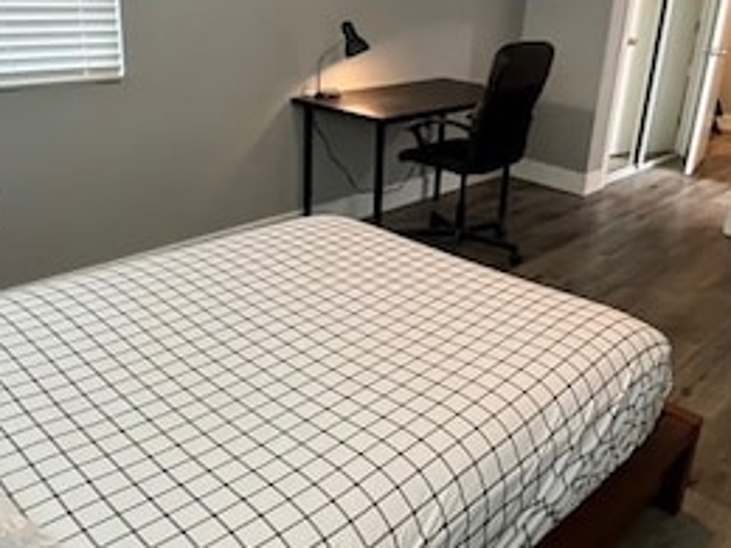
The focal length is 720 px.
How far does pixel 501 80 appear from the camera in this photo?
10.2ft

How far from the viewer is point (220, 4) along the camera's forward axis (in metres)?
2.92

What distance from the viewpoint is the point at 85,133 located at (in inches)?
107

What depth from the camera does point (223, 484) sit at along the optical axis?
1160mm

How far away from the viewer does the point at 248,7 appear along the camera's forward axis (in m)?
3.01

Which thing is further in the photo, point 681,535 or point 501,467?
point 681,535

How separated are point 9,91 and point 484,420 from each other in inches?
81.3

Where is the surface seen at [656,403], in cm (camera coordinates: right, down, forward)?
(70, 30, 172)

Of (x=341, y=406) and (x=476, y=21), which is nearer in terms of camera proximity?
(x=341, y=406)

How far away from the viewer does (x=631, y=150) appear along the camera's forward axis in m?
4.88

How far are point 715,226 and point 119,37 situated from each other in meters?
3.31

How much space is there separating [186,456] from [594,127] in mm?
3759

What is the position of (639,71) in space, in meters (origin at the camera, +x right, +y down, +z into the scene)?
(1.84, -1.37, 4.65)

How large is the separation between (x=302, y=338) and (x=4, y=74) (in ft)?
5.35

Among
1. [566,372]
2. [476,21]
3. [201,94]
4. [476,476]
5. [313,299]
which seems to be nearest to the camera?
[476,476]

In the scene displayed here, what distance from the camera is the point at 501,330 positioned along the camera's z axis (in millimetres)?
1653

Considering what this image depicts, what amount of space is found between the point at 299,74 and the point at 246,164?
1.64 feet

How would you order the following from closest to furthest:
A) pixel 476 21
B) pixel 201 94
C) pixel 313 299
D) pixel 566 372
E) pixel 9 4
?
pixel 566 372 → pixel 313 299 → pixel 9 4 → pixel 201 94 → pixel 476 21

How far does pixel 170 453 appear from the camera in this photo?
1223 millimetres

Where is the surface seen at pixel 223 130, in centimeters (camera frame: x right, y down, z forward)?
(-62, -64, 312)

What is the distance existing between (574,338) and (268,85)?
209 cm

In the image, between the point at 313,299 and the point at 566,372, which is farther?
the point at 313,299

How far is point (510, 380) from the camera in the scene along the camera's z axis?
1.45m
